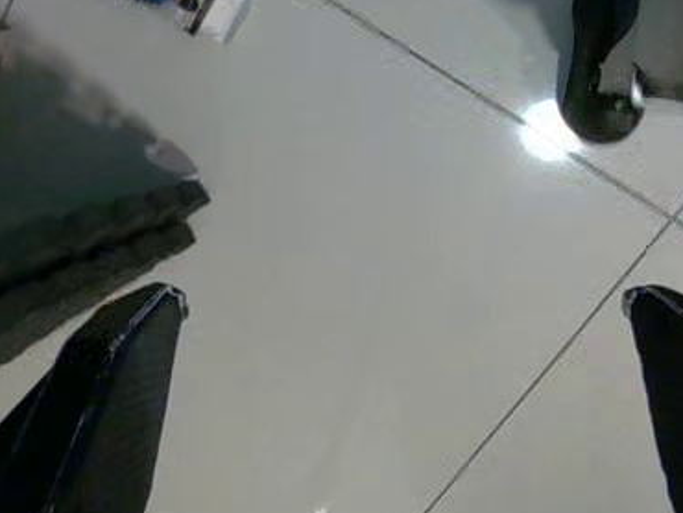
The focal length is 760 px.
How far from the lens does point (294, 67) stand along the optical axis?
2.002 feet

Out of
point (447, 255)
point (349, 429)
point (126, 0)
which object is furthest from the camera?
point (349, 429)

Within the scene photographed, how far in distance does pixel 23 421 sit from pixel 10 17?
2.008ft

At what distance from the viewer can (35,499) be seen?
2.72 inches

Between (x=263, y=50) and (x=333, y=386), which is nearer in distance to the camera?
(x=263, y=50)

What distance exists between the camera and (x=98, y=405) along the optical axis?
80mm

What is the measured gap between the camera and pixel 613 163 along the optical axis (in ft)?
2.08

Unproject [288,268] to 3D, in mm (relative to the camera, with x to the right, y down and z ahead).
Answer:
(-46, 10, 683)

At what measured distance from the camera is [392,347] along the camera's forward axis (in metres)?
0.72

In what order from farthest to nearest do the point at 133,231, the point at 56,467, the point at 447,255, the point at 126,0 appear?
the point at 447,255, the point at 126,0, the point at 133,231, the point at 56,467

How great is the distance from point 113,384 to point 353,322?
0.62 meters

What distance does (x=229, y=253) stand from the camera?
26.75 inches

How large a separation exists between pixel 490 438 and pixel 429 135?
0.32 meters

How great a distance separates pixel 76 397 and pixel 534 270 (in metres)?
0.63

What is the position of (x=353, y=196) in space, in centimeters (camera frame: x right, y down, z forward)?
(1.2, -5.3, 65.3)

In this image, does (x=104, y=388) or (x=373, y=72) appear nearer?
(x=104, y=388)

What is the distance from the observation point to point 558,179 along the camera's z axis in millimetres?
642

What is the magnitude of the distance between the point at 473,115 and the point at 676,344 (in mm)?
545

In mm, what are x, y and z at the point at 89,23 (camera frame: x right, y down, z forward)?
(-204, -190, 602)

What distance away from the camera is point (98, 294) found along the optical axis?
51.9cm

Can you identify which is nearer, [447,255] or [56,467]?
[56,467]

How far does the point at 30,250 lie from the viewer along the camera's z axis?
379mm

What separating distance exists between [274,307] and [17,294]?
32.8 centimetres
